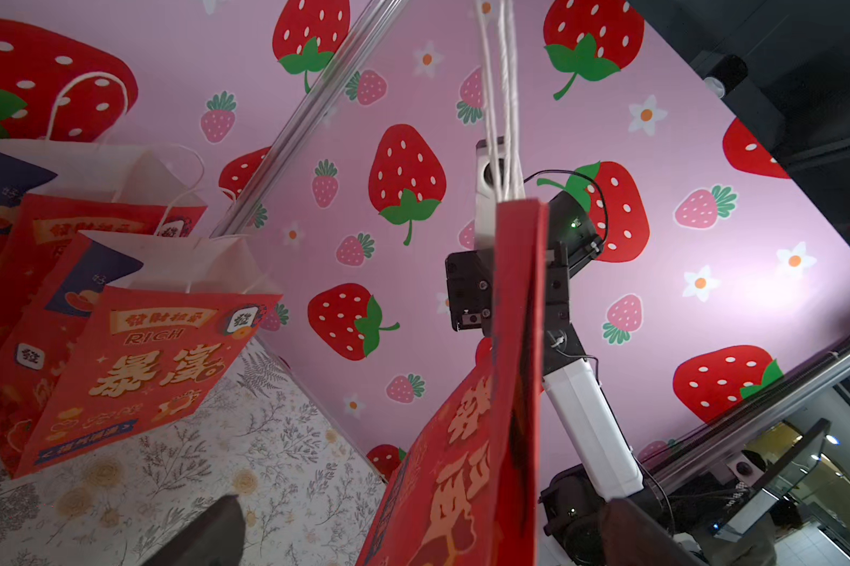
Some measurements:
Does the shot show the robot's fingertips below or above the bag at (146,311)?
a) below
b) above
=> a) below
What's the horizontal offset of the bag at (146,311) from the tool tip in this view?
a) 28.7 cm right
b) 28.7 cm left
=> b) 28.7 cm left
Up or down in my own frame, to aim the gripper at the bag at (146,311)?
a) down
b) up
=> a) down
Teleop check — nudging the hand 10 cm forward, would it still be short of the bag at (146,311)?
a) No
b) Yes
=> b) Yes
